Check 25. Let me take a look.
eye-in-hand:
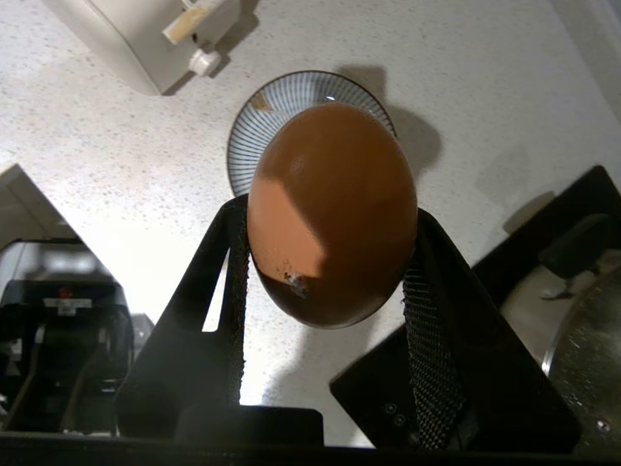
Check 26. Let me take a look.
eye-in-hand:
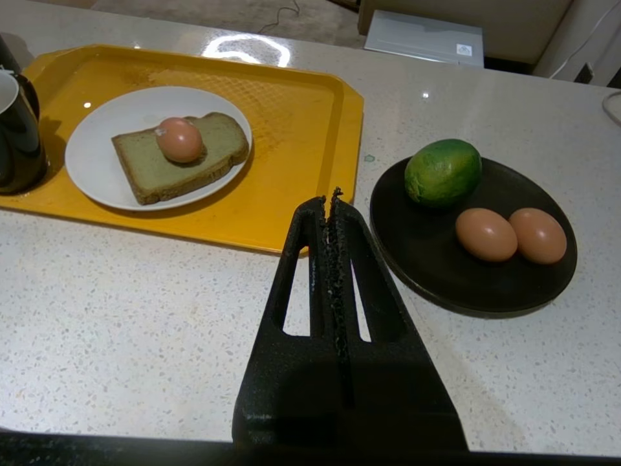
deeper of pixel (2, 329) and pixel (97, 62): Pixel (97, 62).
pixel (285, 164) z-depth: 0.48 metres.
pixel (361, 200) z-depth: 0.45 metres.
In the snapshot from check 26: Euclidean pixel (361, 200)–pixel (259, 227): 0.12 metres.
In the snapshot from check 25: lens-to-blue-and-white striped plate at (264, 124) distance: 0.42 metres.
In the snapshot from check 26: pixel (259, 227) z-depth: 0.42 metres.
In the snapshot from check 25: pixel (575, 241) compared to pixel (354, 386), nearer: Pixel (575, 241).
